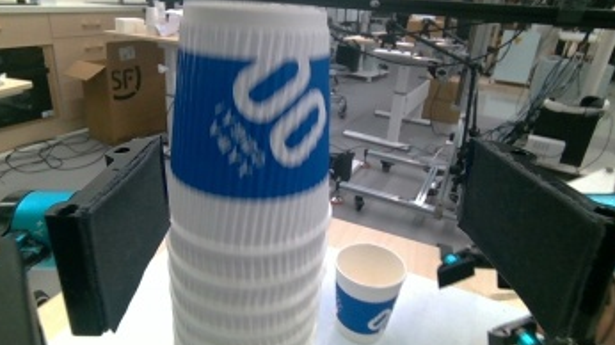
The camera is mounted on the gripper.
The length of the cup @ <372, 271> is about 11 cm.
